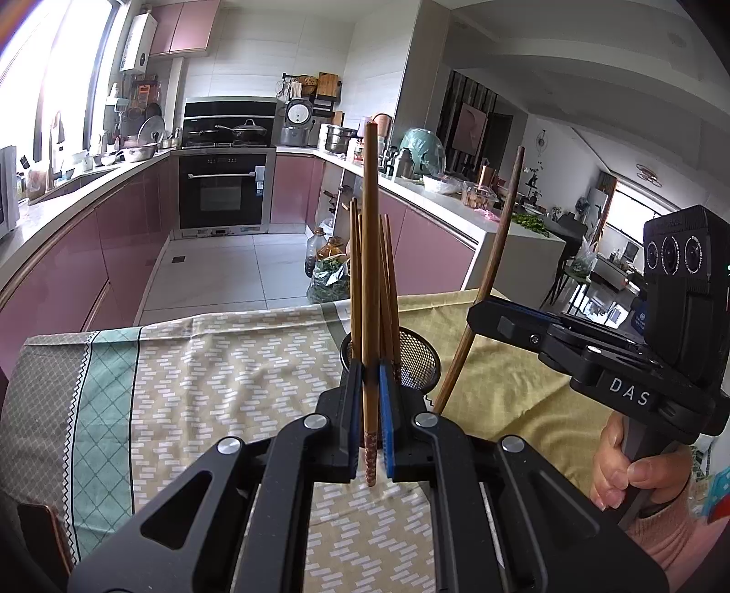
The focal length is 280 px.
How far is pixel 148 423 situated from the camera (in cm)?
20.0

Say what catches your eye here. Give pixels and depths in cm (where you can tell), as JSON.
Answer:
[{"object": "darker chopstick", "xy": [497, 250]}, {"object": "oven", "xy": [222, 192], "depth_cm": 200.4}, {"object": "light wooden chopstick", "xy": [371, 255], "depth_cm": 11.7}, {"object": "patterned tablecloth", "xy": [205, 365], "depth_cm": 28.7}, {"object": "black mesh holder", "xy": [415, 360]}]

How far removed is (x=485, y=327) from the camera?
0.141 metres

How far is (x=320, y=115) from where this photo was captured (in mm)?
2381

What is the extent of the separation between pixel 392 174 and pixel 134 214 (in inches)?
56.42

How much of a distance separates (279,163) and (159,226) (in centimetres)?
110.6

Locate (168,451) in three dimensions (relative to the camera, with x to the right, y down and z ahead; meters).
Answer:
(-0.191, 0.149, 0.186)

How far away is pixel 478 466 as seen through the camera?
66 mm

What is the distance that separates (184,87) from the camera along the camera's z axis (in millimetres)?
1644

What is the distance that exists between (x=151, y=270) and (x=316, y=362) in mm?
1760

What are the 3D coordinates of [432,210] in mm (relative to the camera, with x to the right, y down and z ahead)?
(226, -299, 947)

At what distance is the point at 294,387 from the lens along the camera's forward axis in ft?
0.978

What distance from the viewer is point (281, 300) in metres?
1.638

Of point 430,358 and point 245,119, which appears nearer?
point 430,358

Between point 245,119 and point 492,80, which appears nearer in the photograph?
point 245,119

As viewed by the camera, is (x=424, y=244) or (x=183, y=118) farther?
(x=183, y=118)

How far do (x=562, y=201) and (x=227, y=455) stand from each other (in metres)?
6.391

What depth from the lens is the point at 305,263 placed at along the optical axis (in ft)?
6.311
